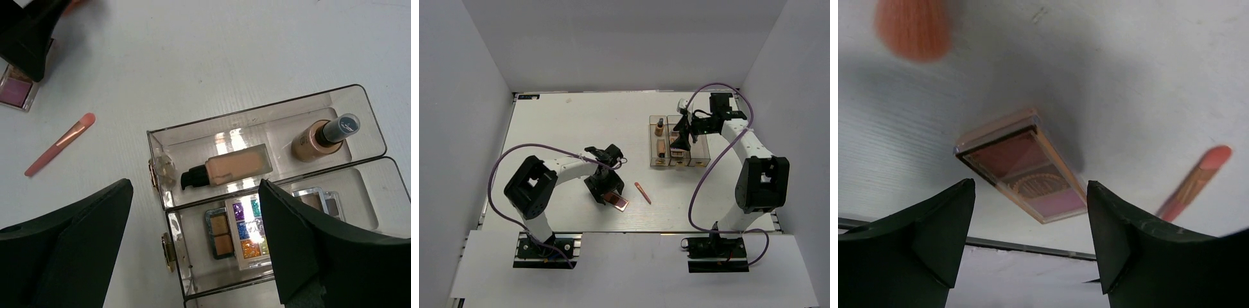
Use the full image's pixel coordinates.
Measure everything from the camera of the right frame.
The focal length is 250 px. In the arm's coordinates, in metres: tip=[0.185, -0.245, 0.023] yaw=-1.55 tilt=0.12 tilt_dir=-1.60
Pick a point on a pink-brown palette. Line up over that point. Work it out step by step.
Pink-brown palette: at (1021, 167)
Going straight down, the gripper lands at: (1029, 178)
Error right in the picture ≈ -0.004 m
Error up in the picture ≈ 0.012 m
Picture right, in the arm's axes = (cos(yaw), sin(yaw)) = (cos(-1.55), sin(-1.55)) = (0.021, -1.000)
Picture up, in the arm's axes = (-sin(yaw), cos(yaw)) = (1.000, 0.021)
Move = error right * picture right + error up * picture up = -0.004 * (0.021, -1.000) + 0.012 * (1.000, 0.021) = (0.012, 0.004) m
New position = tip + move = (0.185, -0.245) + (0.012, 0.004) = (0.197, -0.241) m
Length of the move = sqrt(0.012^2 + 0.004^2) = 0.013 m
Lined up to begin with (within 0.02 m)? 0.013 < 0.02, so yes
